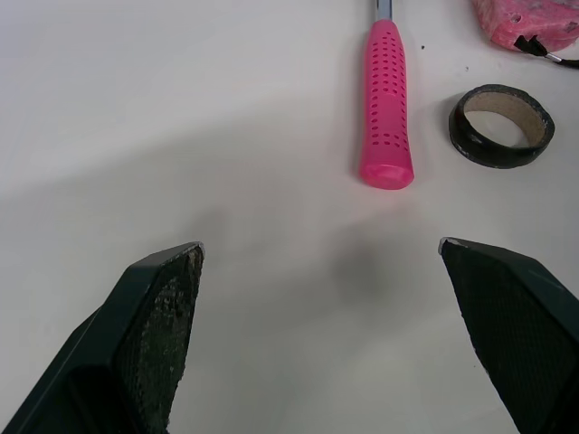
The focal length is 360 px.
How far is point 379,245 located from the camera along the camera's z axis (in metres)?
0.132

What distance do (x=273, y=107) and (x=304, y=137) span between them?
21 millimetres

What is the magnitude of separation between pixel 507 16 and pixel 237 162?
0.516ft

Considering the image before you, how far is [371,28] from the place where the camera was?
0.555 feet

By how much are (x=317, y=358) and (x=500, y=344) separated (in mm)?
56

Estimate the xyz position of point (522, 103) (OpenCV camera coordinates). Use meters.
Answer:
(0.103, -0.052, 0.158)

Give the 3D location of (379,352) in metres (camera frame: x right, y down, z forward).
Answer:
(0.028, 0.042, 0.113)

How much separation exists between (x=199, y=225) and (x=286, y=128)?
55 millimetres

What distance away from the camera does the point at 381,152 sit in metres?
0.138

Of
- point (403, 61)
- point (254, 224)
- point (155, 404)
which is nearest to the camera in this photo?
point (155, 404)

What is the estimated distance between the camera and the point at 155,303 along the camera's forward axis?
0.224ft

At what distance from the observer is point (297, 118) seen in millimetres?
154

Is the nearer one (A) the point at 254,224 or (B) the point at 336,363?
(B) the point at 336,363

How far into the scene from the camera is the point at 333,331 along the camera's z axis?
119 millimetres

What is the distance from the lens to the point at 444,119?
0.157 metres

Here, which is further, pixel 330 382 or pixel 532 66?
pixel 532 66

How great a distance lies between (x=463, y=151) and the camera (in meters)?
0.152

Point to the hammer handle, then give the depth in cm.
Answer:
(386,99), 14.9 cm
